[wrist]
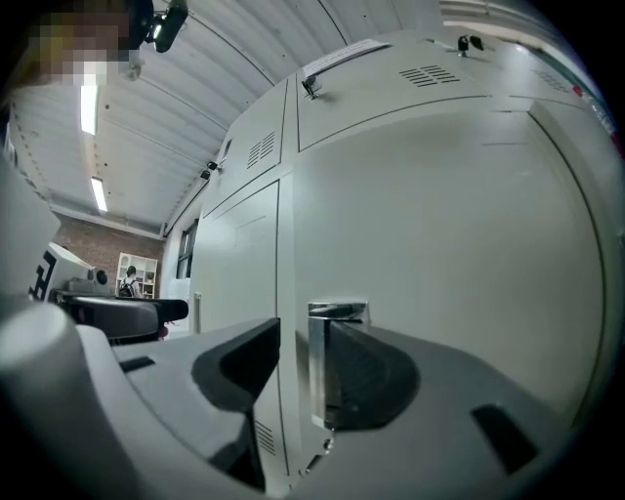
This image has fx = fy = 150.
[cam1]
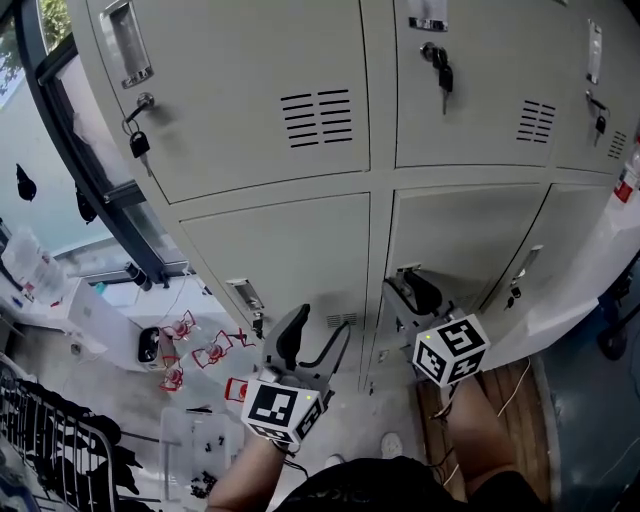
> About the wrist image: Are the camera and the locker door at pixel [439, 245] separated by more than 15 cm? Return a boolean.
False
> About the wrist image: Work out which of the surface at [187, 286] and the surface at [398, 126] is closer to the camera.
Looks like the surface at [398, 126].
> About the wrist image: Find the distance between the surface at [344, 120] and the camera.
It's about 14.3 cm away.
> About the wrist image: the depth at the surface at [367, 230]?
The camera is 10.9 cm from the surface at [367, 230].
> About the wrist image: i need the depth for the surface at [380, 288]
9.9 cm.
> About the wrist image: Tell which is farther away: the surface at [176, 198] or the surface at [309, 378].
The surface at [176, 198] is the farther one.
